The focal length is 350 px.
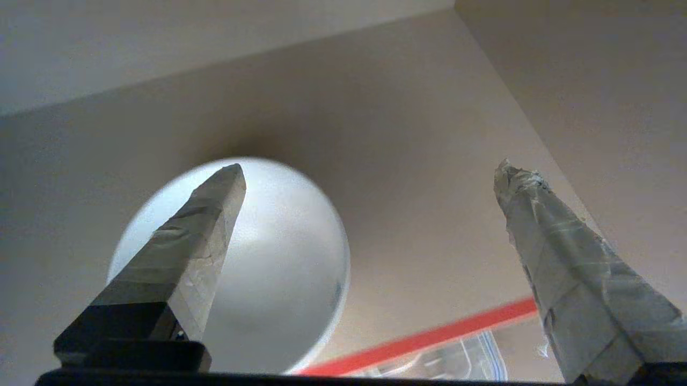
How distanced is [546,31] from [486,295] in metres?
0.17

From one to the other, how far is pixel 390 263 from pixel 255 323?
0.09 m

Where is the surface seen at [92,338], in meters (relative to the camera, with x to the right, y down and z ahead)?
(-0.050, 0.028, 0.068)

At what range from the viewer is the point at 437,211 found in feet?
0.80

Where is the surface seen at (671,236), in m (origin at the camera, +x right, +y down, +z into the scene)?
(0.171, 0.021, 0.177)

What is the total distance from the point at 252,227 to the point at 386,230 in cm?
9.0

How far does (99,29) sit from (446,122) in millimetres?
279

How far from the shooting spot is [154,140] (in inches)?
10.95

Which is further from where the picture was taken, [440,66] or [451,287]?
[440,66]

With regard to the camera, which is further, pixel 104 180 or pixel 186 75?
pixel 186 75

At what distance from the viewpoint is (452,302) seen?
0.22 metres

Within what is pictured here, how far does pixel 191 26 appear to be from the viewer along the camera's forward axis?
0.28 m

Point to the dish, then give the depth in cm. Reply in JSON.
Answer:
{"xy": [279, 258], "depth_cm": 20.8}

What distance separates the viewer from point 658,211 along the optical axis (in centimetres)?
18.2

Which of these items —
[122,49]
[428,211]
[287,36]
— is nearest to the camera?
[428,211]

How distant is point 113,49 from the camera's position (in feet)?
0.90

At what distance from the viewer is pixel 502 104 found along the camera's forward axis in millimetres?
274

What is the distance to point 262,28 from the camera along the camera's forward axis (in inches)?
11.93
